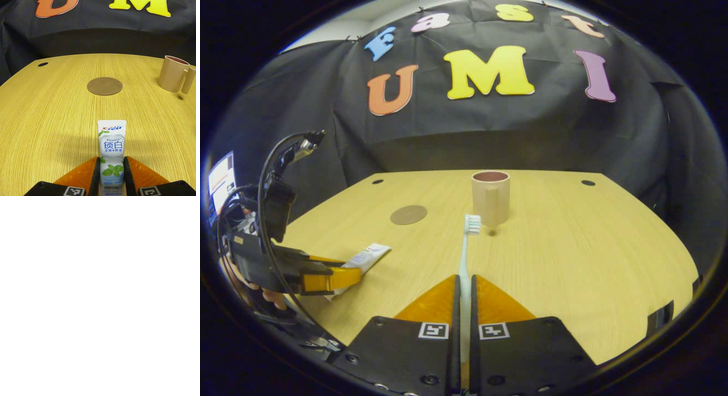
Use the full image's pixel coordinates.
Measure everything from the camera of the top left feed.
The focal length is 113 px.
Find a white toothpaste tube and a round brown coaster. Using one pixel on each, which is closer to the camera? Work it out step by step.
White toothpaste tube: at (111, 153), depth ≈ 12.9 cm
Round brown coaster: at (104, 86), depth ≈ 28.6 cm
Depths: 12.9 < 28.6
Closer to the camera: white toothpaste tube
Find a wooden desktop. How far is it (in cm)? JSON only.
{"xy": [36, 125], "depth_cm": 18.0}
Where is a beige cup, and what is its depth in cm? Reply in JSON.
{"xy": [173, 73], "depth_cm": 23.6}
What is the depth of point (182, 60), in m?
0.24
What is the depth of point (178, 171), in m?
0.13
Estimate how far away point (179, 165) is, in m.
0.14
